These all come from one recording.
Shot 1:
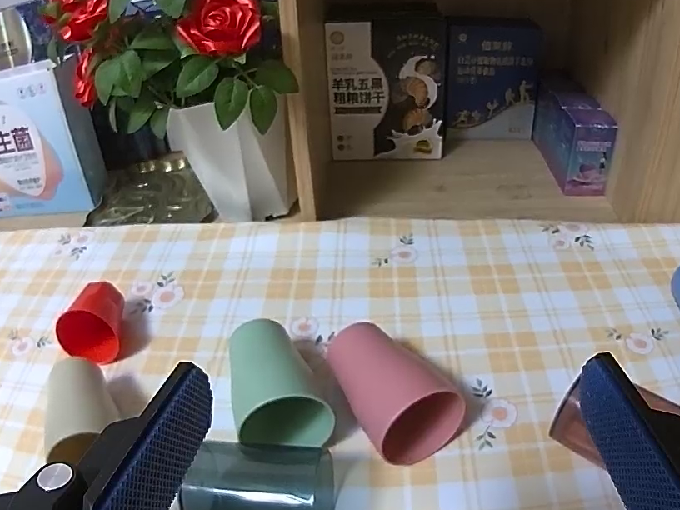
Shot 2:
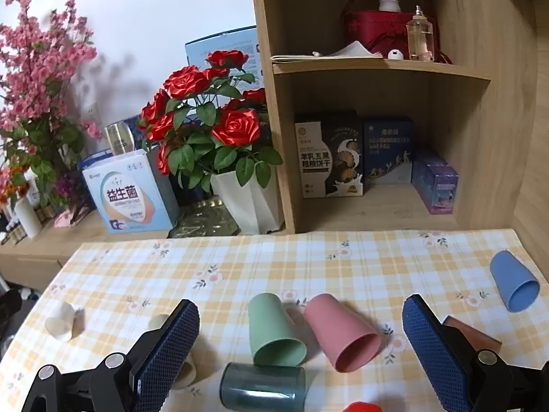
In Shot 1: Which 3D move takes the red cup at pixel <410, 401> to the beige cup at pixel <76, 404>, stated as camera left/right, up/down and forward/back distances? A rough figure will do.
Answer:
245 mm to the left, 17 mm down, 10 mm back
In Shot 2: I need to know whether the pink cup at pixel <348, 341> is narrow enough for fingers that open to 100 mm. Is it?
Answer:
Yep
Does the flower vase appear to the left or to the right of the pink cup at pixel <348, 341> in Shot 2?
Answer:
Left
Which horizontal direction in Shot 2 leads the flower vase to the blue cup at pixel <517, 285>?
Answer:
Right
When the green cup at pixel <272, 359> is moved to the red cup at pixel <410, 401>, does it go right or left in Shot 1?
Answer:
Right
